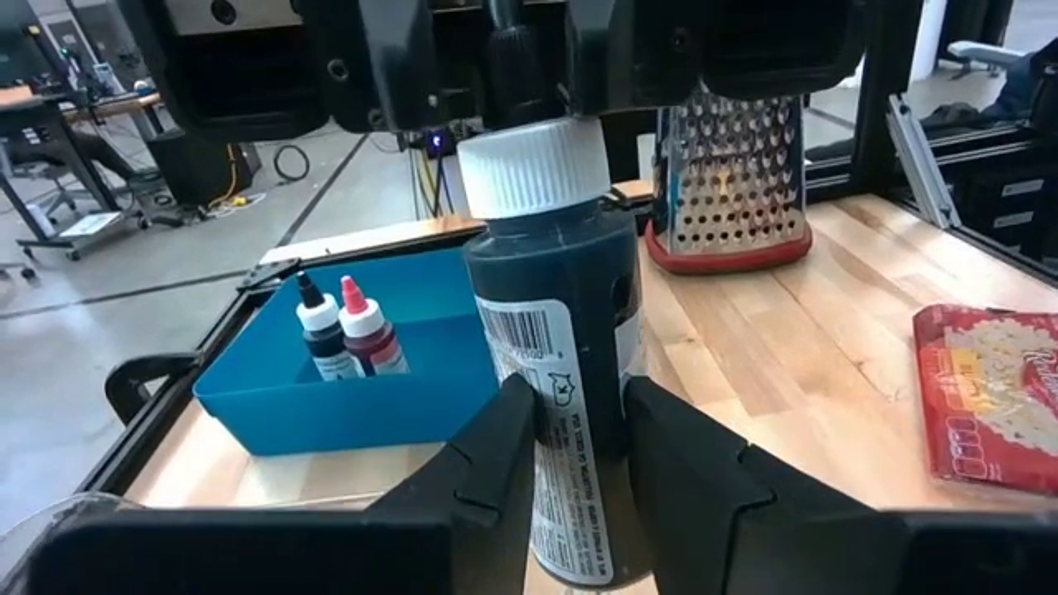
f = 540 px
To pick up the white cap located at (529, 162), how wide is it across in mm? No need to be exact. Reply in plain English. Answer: My estimate is 15mm.
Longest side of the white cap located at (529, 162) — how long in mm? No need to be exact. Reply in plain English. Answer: 26mm.
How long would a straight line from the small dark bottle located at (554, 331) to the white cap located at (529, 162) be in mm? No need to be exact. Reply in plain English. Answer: Close to 30mm.
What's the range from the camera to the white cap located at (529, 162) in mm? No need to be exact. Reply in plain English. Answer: Roughly 92mm.
